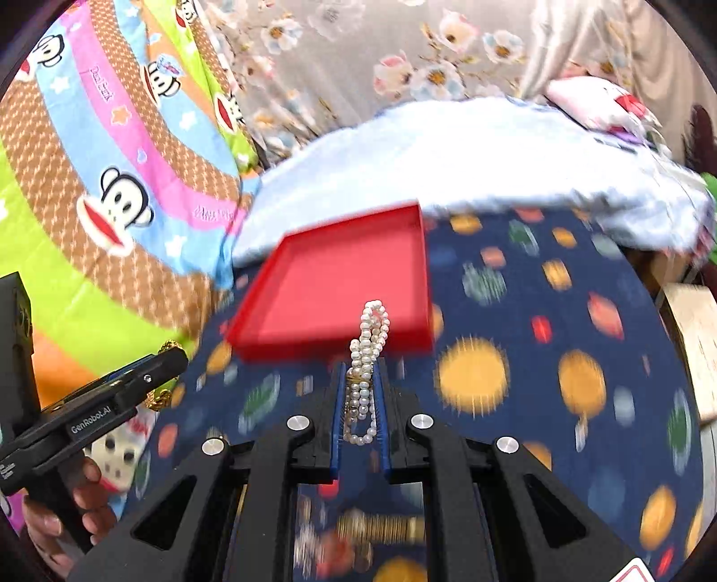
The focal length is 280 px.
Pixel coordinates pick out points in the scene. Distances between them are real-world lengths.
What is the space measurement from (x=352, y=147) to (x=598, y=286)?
2.766 feet

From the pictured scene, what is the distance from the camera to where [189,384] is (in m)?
0.346

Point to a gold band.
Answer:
(381, 528)

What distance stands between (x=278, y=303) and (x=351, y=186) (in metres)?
0.308

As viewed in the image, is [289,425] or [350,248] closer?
[289,425]

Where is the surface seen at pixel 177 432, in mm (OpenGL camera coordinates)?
(-247, -177, -286)

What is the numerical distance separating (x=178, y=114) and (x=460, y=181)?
84.6 cm

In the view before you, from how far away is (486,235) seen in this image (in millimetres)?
361

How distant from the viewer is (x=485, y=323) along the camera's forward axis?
0.263 meters

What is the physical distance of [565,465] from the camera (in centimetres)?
14.1

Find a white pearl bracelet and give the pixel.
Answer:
(370, 353)

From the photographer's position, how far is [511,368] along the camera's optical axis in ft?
0.722

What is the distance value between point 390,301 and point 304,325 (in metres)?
0.115

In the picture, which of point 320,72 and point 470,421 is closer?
point 470,421

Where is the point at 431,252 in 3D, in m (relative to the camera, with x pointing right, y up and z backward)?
(0.100, 0.069, -0.375)

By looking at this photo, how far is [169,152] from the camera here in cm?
56.5

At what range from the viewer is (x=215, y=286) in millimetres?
495

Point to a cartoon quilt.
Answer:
[111, 200]

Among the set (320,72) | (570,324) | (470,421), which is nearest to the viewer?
(470,421)

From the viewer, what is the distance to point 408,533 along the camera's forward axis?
0.497 feet
